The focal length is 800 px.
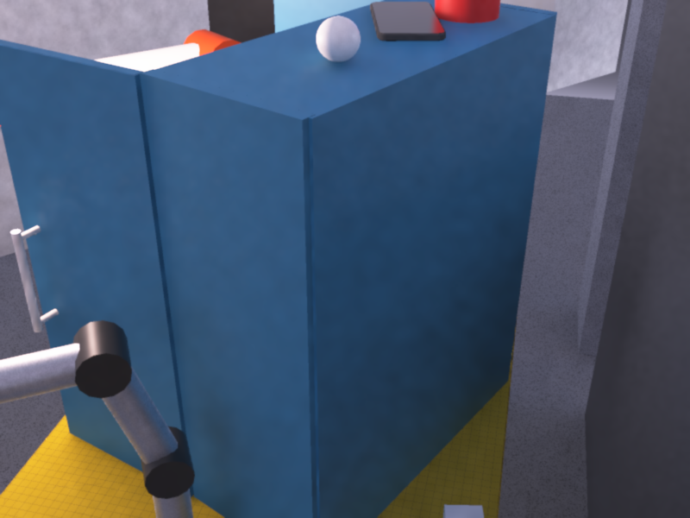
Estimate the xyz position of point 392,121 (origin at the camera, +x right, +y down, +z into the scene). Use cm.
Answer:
(4.5, -12.8, 74.7)

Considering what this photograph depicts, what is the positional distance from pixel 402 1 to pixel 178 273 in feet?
1.493

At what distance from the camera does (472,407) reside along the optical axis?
3.776 ft

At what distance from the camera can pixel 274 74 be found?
0.751m

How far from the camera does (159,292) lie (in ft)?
2.869

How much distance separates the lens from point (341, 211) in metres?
0.727

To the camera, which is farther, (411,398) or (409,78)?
(411,398)

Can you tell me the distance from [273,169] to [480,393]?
60.0cm

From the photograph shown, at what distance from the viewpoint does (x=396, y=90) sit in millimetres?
735

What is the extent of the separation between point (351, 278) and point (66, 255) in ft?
1.222

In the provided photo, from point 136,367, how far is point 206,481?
168mm

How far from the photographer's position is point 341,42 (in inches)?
29.90

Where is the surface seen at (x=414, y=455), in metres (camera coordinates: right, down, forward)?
(0.090, 0.254, 1.037)

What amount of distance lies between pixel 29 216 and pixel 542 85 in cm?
63.9

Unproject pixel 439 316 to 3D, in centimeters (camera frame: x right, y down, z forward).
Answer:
(11.4, 6.9, 96.4)

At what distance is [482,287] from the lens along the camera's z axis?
104.1 cm

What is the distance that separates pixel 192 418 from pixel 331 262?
331 mm

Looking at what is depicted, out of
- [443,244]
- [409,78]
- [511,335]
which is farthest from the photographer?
[511,335]

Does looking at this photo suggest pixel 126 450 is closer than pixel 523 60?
No

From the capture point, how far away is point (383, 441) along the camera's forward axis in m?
0.950

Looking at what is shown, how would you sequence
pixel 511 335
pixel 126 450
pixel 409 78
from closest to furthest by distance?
1. pixel 409 78
2. pixel 126 450
3. pixel 511 335

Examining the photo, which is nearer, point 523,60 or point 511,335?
point 523,60

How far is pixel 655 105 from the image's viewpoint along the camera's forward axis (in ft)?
6.155
